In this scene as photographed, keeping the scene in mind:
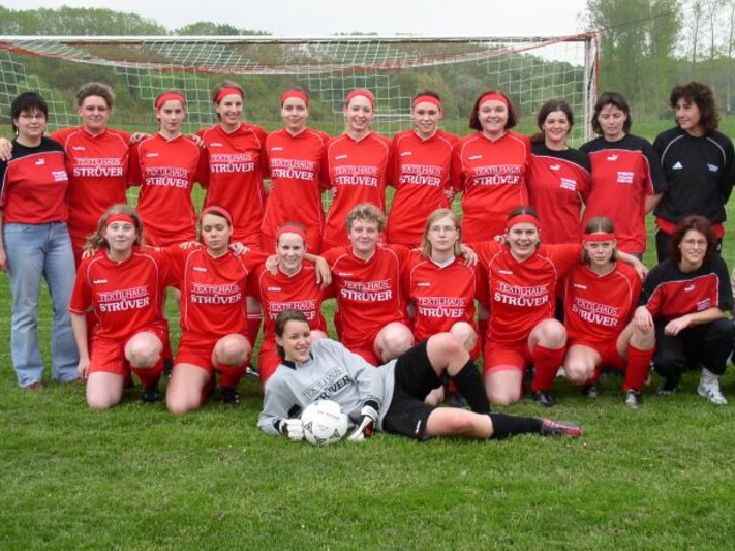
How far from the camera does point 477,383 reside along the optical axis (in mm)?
4262

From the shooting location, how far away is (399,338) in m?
4.76

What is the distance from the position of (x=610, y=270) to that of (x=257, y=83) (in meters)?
7.43

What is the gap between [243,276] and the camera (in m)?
4.97

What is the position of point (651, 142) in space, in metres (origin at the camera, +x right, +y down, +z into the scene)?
(1.89, -0.89, 5.79)

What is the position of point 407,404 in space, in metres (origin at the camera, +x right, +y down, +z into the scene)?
(0.19, 0.62, 4.22)

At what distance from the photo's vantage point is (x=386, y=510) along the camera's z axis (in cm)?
329

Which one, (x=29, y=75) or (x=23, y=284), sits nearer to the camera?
(x=23, y=284)

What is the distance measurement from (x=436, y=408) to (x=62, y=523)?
1.69 meters

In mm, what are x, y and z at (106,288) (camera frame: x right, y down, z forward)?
(-1469, 75, 5029)

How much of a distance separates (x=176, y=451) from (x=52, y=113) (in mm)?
8433

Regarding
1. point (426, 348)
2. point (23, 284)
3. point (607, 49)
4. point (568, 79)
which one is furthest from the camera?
point (607, 49)

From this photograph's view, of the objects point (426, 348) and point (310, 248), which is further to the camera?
point (310, 248)

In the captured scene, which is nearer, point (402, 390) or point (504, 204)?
point (402, 390)

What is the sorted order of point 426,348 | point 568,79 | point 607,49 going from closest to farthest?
point 426,348 → point 568,79 → point 607,49

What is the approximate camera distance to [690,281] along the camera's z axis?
4.75 metres

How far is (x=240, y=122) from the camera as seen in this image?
5703mm

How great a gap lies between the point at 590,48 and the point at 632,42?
79.7 feet

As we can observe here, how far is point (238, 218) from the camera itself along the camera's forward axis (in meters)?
5.68

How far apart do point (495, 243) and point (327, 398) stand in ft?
4.63

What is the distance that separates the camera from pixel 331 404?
418 centimetres

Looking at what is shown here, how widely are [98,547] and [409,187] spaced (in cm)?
303

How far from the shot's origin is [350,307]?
5.00 meters
